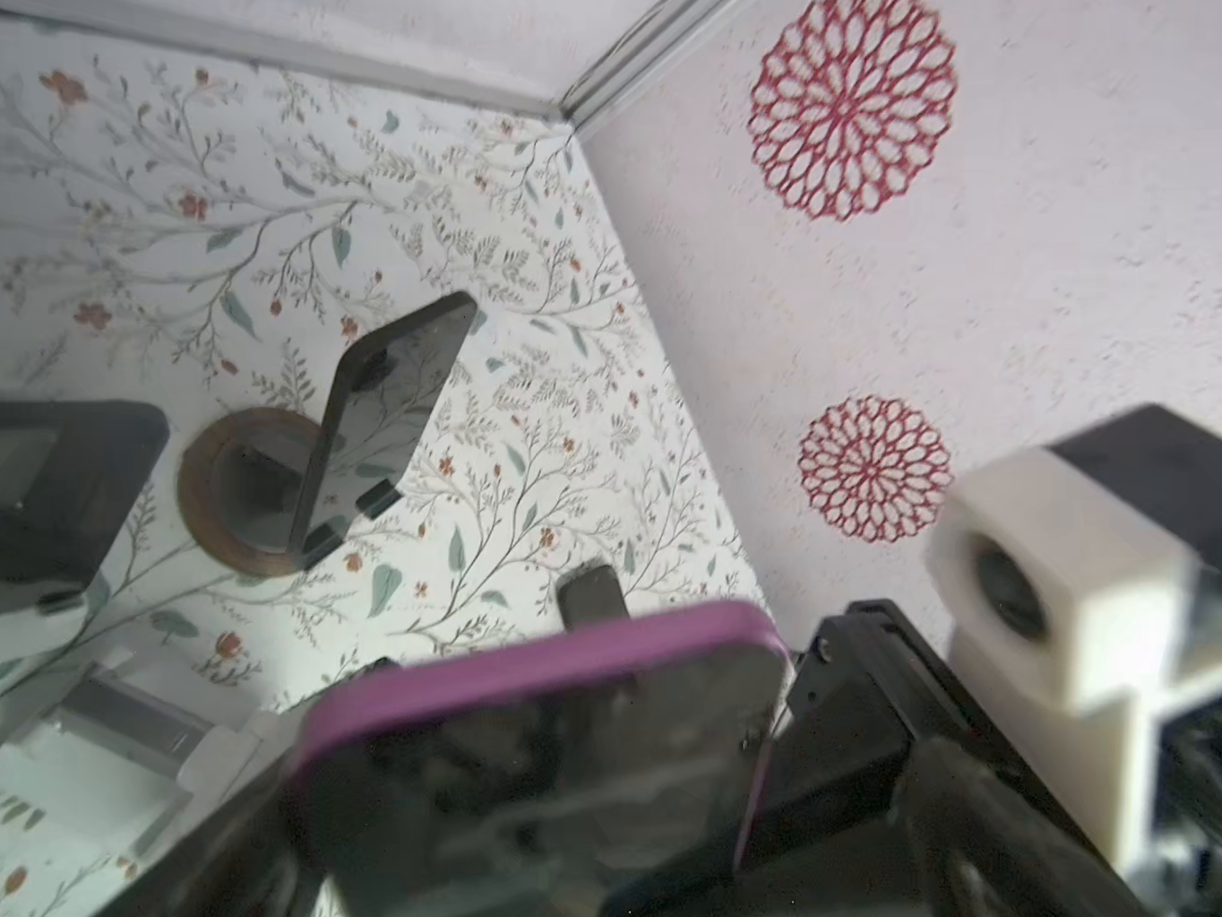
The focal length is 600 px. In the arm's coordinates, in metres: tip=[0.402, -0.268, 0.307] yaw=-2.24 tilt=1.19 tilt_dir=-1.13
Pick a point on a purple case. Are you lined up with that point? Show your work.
Purple case: pixel (503, 781)
Spot straight below the gripper: (623, 778)
Offset right in the image ≈ -0.018 m
Offset up in the image ≈ 0.000 m
Image right, in the arm's axes = (cos(yaw), sin(yaw)) = (cos(-2.24), sin(-2.24)) = (-0.620, -0.784)
Image up, in the arm's axes = (-sin(yaw), cos(yaw)) = (0.784, -0.620)
Move = offset right * image right + offset up * image up = -0.018 * (-0.620, -0.784) + 0.000 * (0.784, -0.620) = (0.011, 0.014) m
Goal = tip + move = (0.402, -0.268) + (0.011, 0.014) = (0.413, -0.254) m
Length of the move = sqrt(0.011^2 + 0.014^2) = 0.018 m
Lined up (within 0.02 m)? 0.018 < 0.02, so yes
